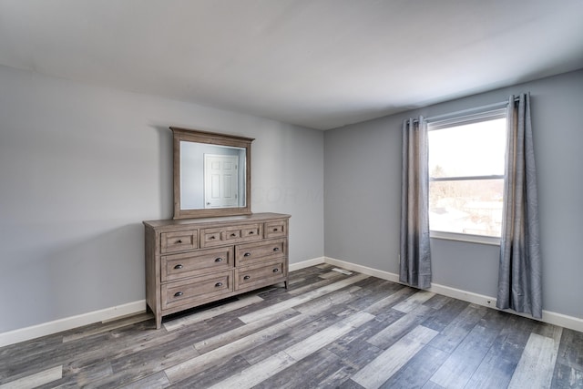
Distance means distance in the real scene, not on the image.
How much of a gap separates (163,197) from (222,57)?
174 centimetres

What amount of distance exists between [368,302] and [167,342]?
2.15 m

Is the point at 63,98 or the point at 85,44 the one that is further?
the point at 63,98

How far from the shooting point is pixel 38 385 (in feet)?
5.90

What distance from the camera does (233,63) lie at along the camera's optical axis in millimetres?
2250

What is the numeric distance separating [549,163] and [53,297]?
4912mm

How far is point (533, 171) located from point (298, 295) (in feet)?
9.28

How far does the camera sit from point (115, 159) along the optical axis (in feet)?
9.12

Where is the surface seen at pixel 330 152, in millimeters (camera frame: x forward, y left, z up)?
(4727, -691, 747)

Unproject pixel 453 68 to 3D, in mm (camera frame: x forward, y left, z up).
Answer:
(2373, -1448, 1126)

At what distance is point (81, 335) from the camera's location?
2414 millimetres

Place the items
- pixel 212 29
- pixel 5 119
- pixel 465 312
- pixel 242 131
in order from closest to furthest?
1. pixel 212 29
2. pixel 5 119
3. pixel 465 312
4. pixel 242 131

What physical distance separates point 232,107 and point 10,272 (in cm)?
273

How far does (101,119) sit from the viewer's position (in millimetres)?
2703

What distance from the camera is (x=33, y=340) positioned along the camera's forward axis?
2336 millimetres

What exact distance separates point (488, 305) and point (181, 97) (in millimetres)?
4201

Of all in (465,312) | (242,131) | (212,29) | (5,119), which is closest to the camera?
(212,29)

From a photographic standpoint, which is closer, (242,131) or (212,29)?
(212,29)

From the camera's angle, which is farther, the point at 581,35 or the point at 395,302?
the point at 395,302

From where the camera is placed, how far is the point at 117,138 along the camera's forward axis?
2.79 metres

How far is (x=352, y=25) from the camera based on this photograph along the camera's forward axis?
68.6 inches

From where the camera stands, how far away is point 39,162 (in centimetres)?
242

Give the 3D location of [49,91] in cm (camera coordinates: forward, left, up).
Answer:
(246, 224, 95)
